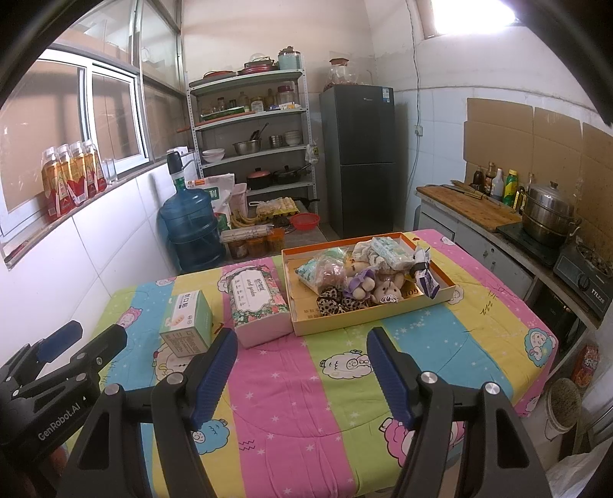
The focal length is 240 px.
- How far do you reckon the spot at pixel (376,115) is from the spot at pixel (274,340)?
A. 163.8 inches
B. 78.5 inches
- B. 78.5 inches
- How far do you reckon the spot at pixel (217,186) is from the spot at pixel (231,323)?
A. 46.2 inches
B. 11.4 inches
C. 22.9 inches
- A. 46.2 inches
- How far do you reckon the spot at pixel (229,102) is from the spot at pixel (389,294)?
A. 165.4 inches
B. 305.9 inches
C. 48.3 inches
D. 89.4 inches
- D. 89.4 inches
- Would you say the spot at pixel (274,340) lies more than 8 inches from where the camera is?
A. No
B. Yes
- B. Yes
